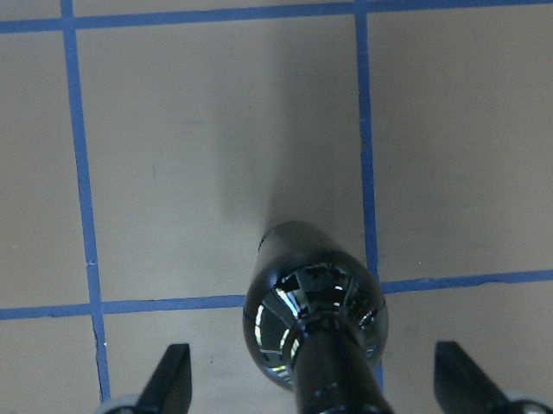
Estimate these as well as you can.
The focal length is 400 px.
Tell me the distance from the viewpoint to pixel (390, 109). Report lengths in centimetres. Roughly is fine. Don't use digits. thirty-four centimetres
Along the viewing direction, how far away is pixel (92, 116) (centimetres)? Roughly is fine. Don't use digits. thirty-three centimetres
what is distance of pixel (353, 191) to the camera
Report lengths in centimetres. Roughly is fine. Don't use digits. thirty-five centimetres
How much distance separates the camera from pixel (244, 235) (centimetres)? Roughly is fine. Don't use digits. thirty-five centimetres
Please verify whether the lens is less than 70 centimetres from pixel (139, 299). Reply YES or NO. YES
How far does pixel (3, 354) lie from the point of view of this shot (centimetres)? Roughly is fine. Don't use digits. thirty-five centimetres
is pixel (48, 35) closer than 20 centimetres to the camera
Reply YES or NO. NO
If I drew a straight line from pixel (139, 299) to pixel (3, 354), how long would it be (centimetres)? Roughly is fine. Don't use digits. thirteen centimetres
